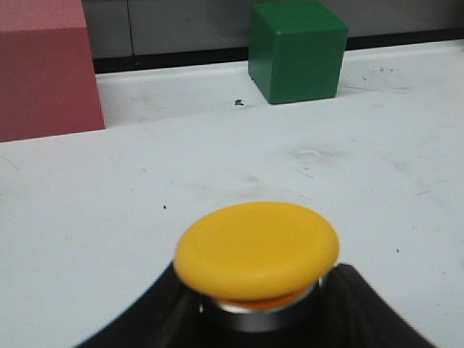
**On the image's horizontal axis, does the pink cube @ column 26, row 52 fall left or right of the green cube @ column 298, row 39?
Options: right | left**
left

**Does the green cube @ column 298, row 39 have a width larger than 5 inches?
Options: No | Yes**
No

